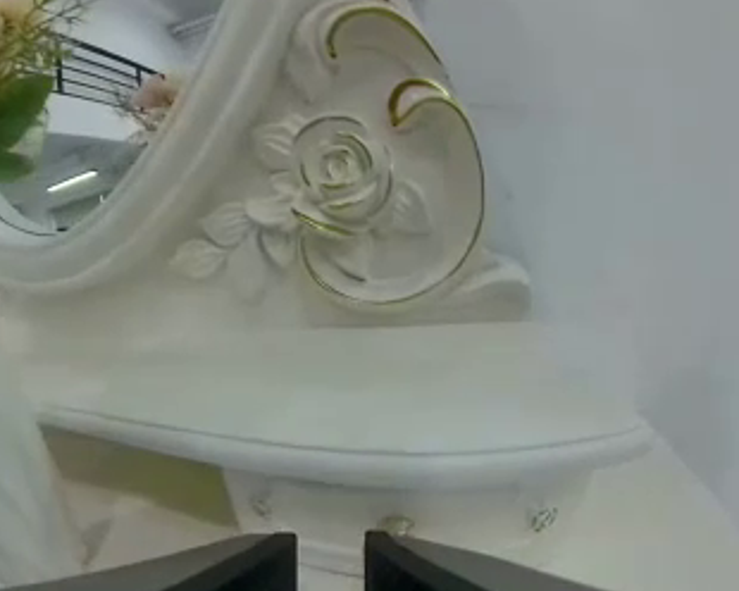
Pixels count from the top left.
camera range to the spot at pixel [289, 501]: 14 centimeters
the spot at pixel [148, 258] ↔ the spot at pixel [60, 244] distance: 9 centimeters
the spot at pixel [60, 244] depth beyond the spot at pixel [499, 361]: 5 centimeters
camera proximity the spot at pixel [406, 451] vs the spot at pixel [344, 301]: the spot at pixel [406, 451]
